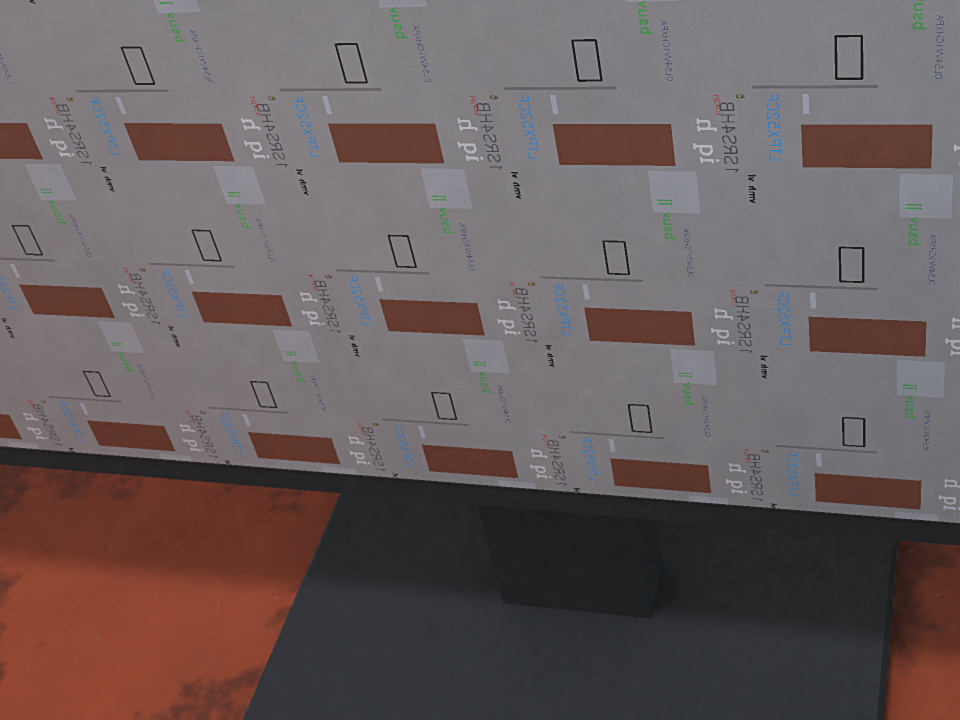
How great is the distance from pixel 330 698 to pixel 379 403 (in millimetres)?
123

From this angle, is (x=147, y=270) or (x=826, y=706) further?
(x=826, y=706)

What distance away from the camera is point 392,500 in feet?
1.956

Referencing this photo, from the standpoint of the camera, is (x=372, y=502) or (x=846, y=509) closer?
(x=846, y=509)

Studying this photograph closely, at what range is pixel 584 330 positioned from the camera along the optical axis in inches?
16.82

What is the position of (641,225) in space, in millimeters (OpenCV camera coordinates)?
(43, -36, 395)

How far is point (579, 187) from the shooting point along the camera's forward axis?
0.392 meters

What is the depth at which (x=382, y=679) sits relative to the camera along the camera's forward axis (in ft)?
1.747

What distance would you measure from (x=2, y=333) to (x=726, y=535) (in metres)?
0.268

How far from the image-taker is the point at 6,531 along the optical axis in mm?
637

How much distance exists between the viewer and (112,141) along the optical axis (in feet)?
1.391

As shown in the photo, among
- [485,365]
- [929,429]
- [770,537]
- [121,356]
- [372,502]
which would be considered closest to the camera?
[929,429]

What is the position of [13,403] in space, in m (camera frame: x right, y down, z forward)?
(-0.164, 0.015, 0.524)

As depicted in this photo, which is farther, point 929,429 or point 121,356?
point 121,356

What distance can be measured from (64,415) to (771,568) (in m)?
0.258

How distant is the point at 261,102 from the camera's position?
1.311ft

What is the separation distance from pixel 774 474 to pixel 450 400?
0.333 ft

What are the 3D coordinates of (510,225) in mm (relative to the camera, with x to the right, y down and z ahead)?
(8, -37, 407)

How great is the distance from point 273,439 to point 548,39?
0.193m

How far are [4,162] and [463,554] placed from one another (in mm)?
228

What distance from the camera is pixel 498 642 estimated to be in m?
0.535

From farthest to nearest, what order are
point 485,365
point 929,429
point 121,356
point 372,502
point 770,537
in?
point 372,502 → point 770,537 → point 121,356 → point 485,365 → point 929,429

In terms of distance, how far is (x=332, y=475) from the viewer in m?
0.506
